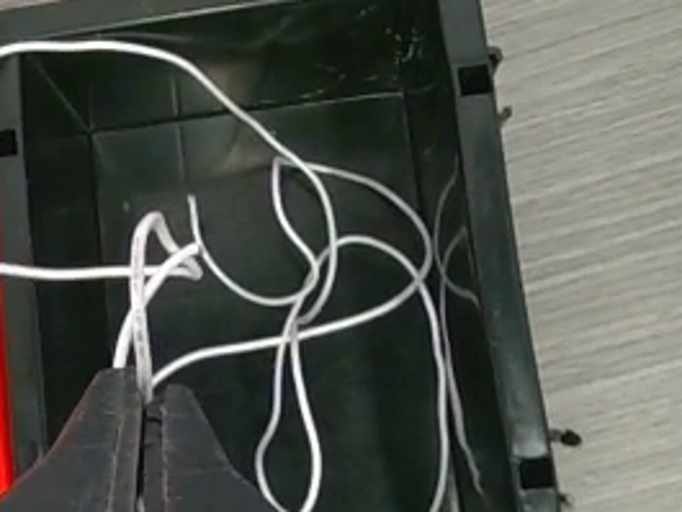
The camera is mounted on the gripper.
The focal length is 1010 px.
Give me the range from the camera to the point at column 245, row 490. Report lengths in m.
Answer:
~0.100 metres.
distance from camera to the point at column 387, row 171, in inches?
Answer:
~12.3 inches.
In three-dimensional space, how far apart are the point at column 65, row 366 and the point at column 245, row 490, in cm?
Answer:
~15.9 centimetres.
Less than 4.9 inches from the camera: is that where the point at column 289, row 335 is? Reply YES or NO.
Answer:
NO.
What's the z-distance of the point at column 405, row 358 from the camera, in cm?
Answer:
~30.3 centimetres.
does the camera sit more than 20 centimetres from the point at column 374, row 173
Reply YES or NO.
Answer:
YES.
